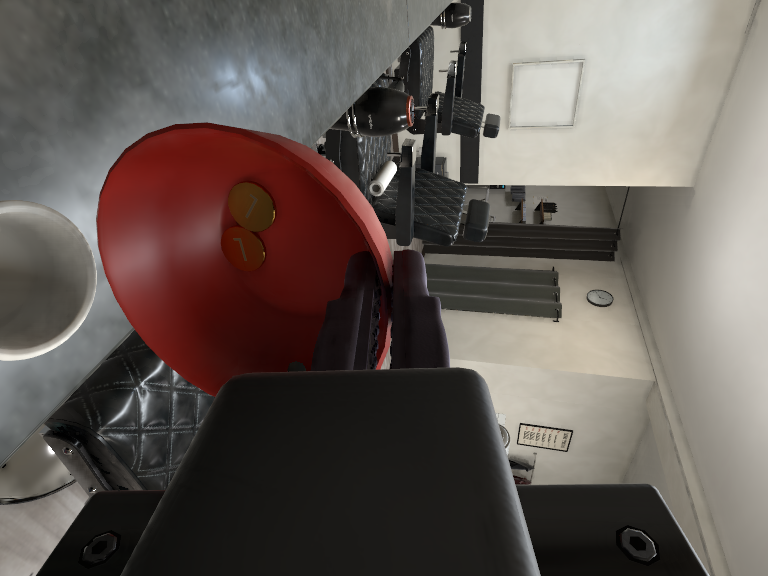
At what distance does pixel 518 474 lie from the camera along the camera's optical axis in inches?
229.90

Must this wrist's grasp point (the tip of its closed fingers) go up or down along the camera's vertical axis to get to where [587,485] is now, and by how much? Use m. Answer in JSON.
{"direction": "down", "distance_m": 0.034}

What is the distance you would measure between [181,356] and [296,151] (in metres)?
0.113

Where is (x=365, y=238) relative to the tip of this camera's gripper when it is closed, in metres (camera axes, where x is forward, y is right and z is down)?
(-0.034, -0.007, -0.008)

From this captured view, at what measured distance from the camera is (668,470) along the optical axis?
12.381 feet

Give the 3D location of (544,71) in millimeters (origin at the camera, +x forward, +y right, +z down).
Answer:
(3649, 1352, -1823)

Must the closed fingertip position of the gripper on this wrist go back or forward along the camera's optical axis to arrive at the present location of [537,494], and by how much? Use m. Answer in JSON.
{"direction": "back", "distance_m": 0.109}

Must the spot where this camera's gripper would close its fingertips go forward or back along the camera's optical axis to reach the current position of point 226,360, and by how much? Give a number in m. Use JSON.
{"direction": "forward", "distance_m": 0.033}

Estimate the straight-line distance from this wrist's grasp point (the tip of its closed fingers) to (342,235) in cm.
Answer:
3.3

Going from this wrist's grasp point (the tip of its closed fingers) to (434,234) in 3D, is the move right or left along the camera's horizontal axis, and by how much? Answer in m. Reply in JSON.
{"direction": "right", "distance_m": 0.219}

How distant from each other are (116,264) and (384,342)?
0.114 metres

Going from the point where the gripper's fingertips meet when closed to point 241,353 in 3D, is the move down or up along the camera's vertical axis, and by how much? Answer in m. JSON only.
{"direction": "down", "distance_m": 0.038}

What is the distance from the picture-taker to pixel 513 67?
3.666 meters

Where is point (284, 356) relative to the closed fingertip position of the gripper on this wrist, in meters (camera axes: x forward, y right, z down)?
(0.038, -0.049, 0.040)

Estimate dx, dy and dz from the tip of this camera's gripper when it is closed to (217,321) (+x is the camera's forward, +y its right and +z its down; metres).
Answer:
(0.040, -0.081, 0.023)

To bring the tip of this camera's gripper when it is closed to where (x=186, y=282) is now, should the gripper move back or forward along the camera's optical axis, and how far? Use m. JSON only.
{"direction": "forward", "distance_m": 0.033}

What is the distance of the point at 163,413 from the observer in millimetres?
760

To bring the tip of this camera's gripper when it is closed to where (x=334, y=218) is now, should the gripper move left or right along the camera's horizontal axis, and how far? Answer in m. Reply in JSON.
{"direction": "left", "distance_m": 0.023}

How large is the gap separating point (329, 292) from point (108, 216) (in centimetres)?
9.3

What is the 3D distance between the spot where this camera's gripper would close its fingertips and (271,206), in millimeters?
62
